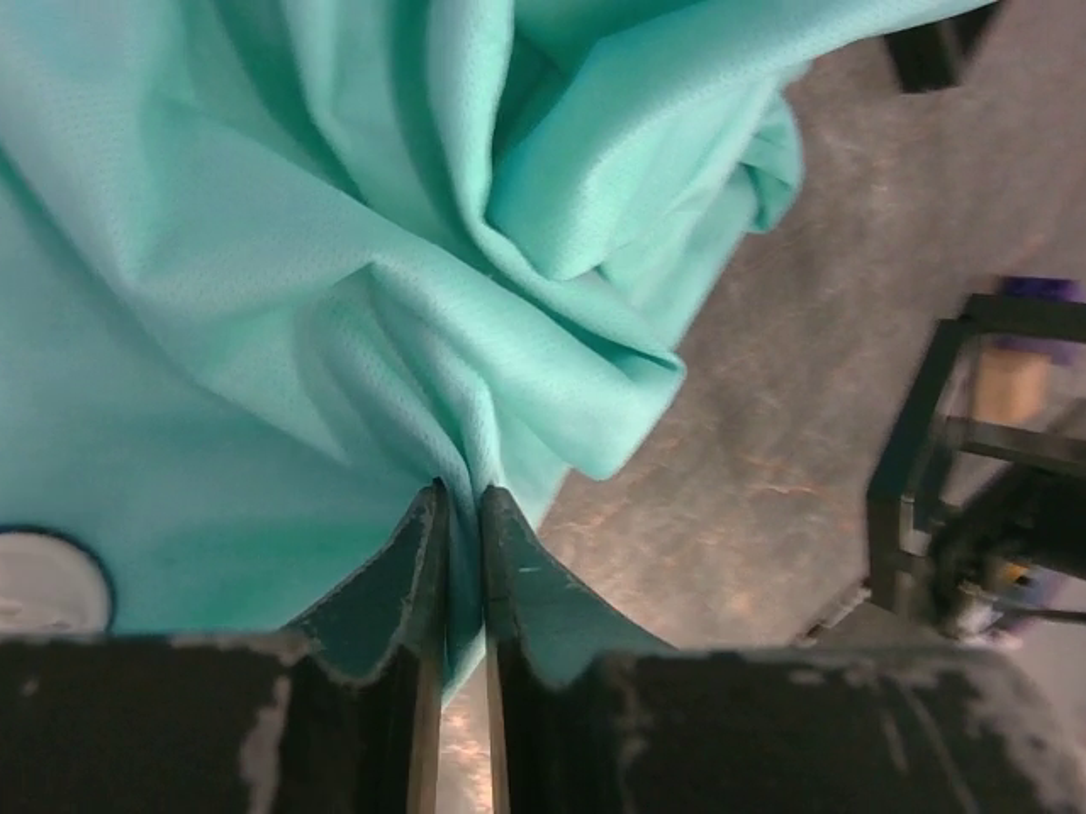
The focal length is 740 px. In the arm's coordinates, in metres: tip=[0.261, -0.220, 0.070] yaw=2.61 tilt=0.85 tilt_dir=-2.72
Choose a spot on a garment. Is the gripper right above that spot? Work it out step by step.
Garment: pixel (211, 267)
Spot straight below the gripper: (398, 465)
Offset right in the picture ≈ -0.040 m
Offset up in the picture ≈ 0.048 m
Picture right, in the arm's axes = (cos(yaw), sin(yaw)) = (cos(2.61), sin(2.61)) = (-0.862, 0.507)
Picture up, in the arm's axes = (-sin(yaw), cos(yaw)) = (-0.507, -0.862)
Move = offset right · picture right + offset up · picture up = -0.040 · (-0.862, 0.507) + 0.048 · (-0.507, -0.862) = (0.010, -0.062) m
Goal = tip + move = (0.261, -0.220) + (0.010, -0.062) = (0.271, -0.282) m
Length of the move = √(0.010² + (-0.062)²) = 0.063 m
Lined up (within 0.02 m)? 0.063 ≥ 0.02, so no
